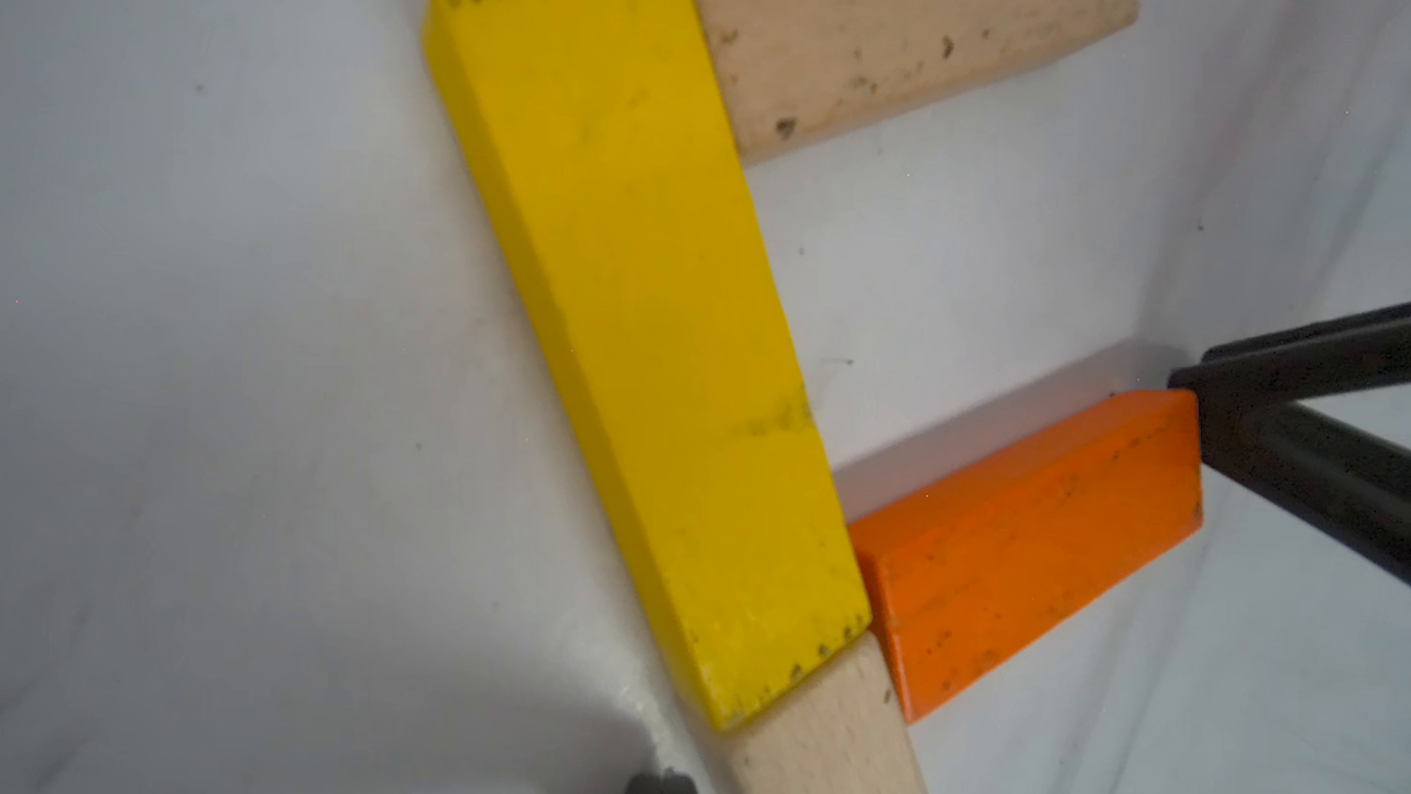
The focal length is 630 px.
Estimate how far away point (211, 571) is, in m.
0.069
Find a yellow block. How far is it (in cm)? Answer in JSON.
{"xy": [566, 47], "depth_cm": 6.7}
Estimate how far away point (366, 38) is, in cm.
7.0
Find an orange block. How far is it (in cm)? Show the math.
Position in the image: (1035, 528)
Opposite edges: (998, 452), (1076, 610)
Size in the image = sqrt((1076 - 998)^2 + (610 - 452)^2) = 176 px
Real size ≈ 3.1 cm
Depth = focal length * real size / size in the image = 630 * 3.1 / 176 = 11.1 cm
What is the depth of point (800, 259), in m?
0.097
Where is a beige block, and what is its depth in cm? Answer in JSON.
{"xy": [866, 12], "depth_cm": 8.3}
